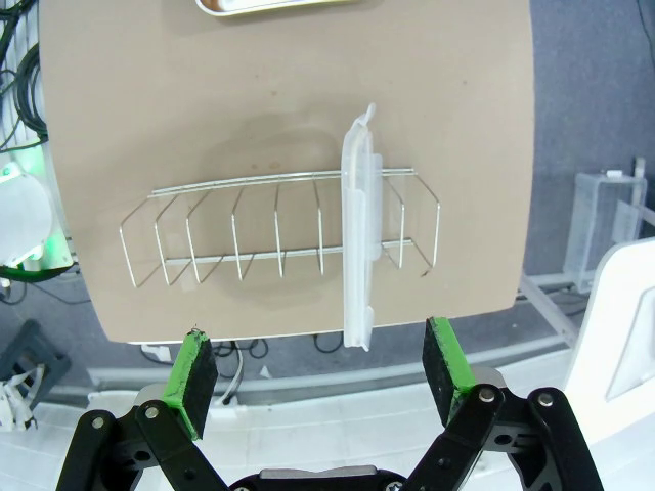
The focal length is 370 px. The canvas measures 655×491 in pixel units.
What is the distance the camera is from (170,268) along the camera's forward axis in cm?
43.4

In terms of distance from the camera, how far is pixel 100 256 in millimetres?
421

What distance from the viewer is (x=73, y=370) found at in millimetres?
1608

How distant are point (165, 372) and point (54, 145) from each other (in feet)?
5.005

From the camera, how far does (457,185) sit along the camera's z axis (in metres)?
0.413

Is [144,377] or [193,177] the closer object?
[193,177]

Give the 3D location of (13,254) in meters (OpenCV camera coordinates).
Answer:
(-0.510, 0.003, 0.438)

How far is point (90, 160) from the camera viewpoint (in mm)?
373

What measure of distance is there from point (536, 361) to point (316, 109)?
1879 millimetres

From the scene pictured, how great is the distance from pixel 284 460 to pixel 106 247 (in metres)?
1.263

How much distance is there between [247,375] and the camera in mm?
1646

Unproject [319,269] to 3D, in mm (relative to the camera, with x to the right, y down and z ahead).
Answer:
(-15, 21, 445)

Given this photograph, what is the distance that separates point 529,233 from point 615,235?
1.792 ft

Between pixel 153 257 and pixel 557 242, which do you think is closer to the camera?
pixel 153 257

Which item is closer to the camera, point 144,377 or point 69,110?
point 69,110

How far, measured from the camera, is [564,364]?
5.392ft

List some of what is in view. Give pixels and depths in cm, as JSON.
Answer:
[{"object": "rack", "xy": [275, 230], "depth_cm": 41.5}]

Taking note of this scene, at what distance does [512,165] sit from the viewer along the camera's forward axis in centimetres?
40.7
